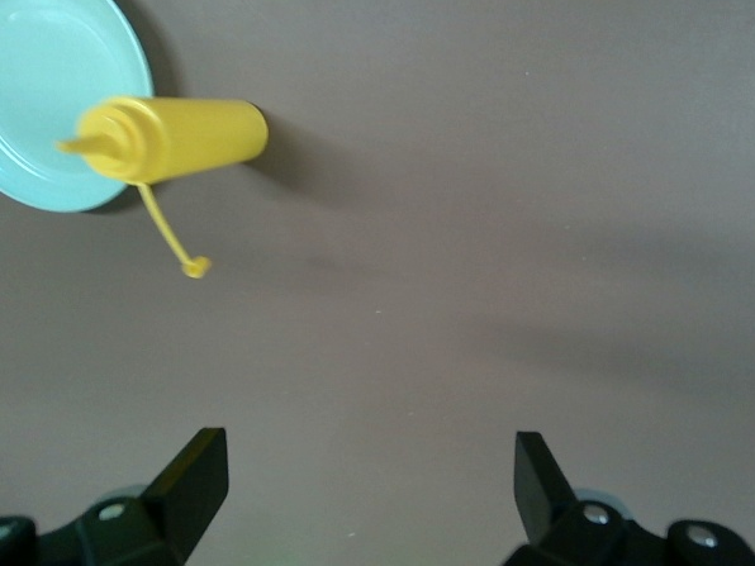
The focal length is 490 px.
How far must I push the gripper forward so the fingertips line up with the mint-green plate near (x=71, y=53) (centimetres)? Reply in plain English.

To be level with the mint-green plate near (x=71, y=53), the gripper must still advance 25 cm.

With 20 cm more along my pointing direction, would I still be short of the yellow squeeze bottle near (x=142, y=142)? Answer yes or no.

no

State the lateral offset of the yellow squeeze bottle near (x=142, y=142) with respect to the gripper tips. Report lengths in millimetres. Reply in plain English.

The lateral move that lines the hand up with the yellow squeeze bottle near (x=142, y=142) is 126 mm to the left.

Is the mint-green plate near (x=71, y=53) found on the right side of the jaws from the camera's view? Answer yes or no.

no

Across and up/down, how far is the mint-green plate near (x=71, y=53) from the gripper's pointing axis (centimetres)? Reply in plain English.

The in-plane displacement from the gripper axis to the mint-green plate near (x=71, y=53) amounts to 25 cm to the left and 20 cm up.

